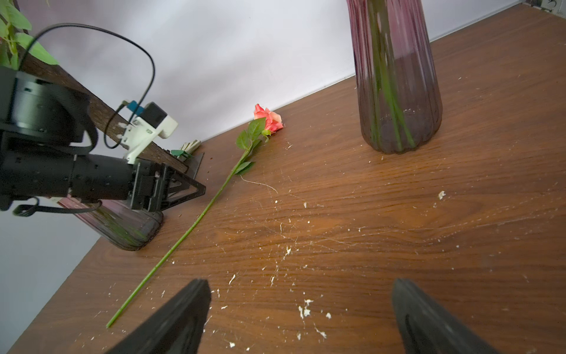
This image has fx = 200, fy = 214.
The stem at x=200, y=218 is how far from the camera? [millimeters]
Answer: around 417 millimeters
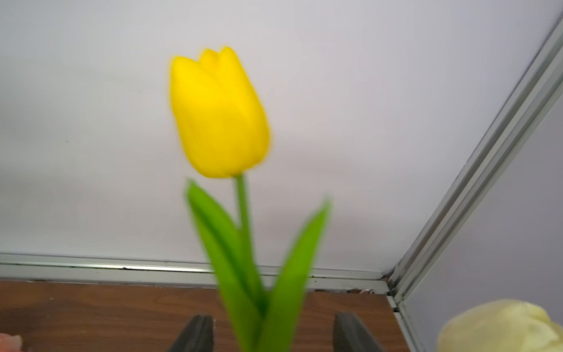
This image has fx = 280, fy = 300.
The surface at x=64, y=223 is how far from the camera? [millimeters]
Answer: around 372 millimeters
